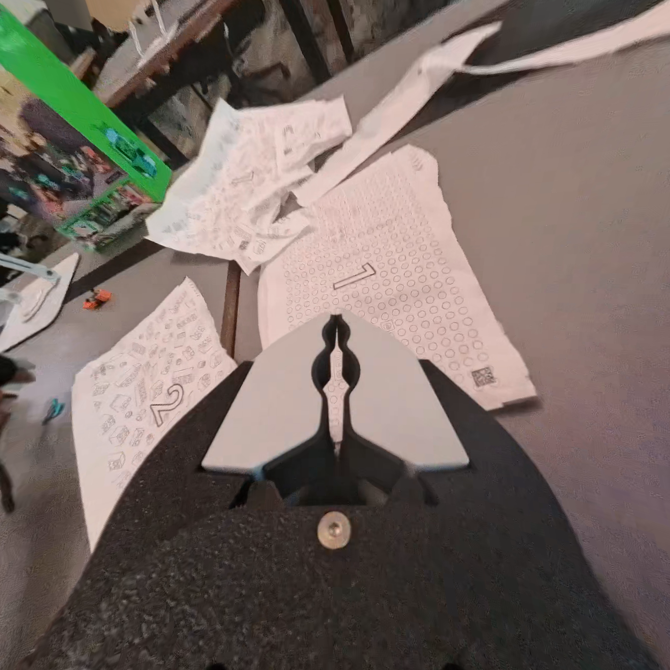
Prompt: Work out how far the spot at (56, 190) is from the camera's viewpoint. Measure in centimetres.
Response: Approximately 42.0 cm.

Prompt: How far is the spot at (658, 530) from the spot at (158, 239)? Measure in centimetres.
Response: Approximately 47.9 cm.

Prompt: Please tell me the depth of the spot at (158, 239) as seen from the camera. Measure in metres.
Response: Approximately 0.354 m.

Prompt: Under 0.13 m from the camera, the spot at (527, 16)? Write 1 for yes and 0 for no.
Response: 0

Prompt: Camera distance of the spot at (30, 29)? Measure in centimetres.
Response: Approximately 267.2 cm.

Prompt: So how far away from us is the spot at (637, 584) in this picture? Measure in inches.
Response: Approximately 4.8 in.

